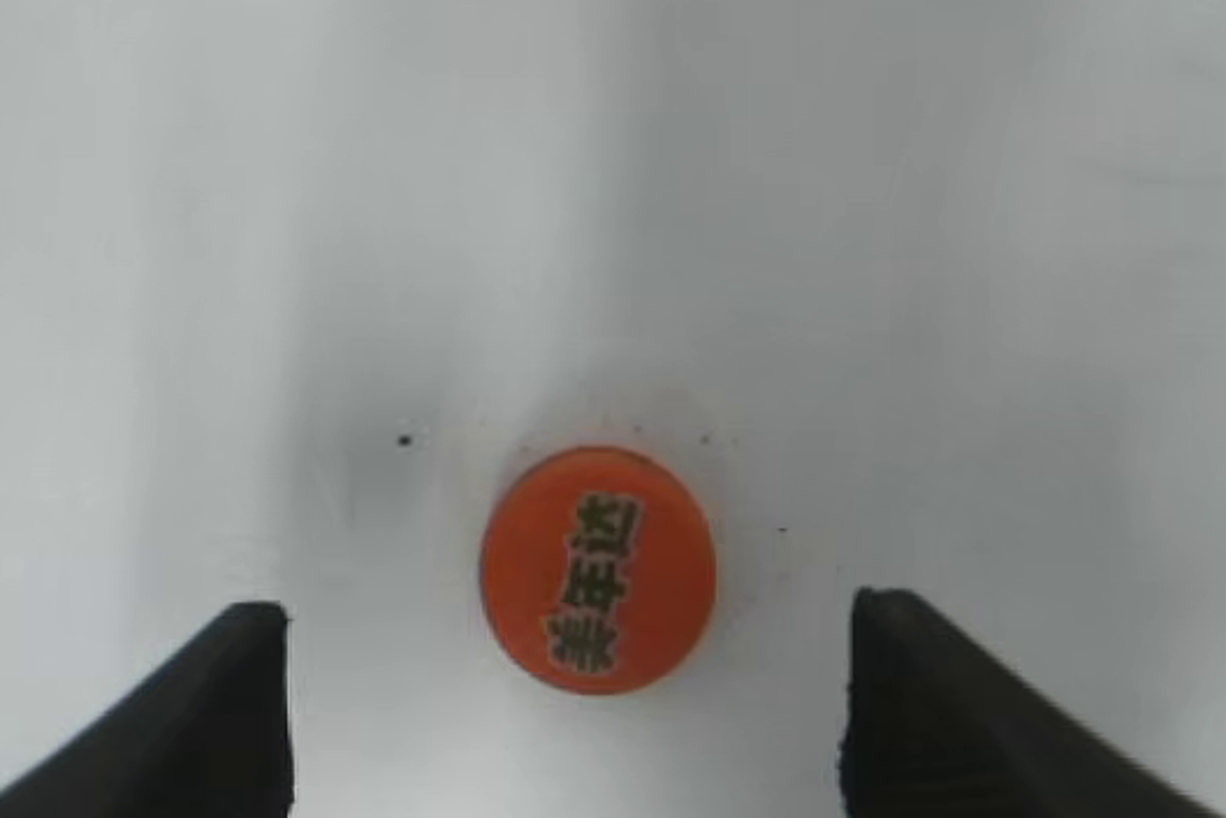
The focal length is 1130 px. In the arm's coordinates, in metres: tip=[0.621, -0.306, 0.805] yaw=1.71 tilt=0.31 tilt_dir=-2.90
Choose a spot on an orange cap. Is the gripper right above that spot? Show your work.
Orange cap: pixel (601, 554)
Where the gripper would land: (572, 665)
Offset right in the picture ~ 0.003 m
Offset up in the picture ~ 0.013 m
Picture right, in the arm's axes = (cos(yaw), sin(yaw)) = (cos(1.71), sin(1.71)) = (-0.139, 0.990)
Picture up, in the arm's axes = (-sin(yaw), cos(yaw)) = (-0.990, -0.139)
Move = offset right * picture right + offset up * picture up = 0.003 * (-0.139, 0.990) + 0.013 * (-0.990, -0.139) = (-0.013, 0.001) m
New position = tip + move = (0.621, -0.306) + (-0.013, 0.001) = (0.608, -0.305) m
Length of the move = sqrt((-0.013)**2 + 0.001**2) = 0.013 m
Lined up (within 0.02 m)? 0.013 < 0.02, so yes
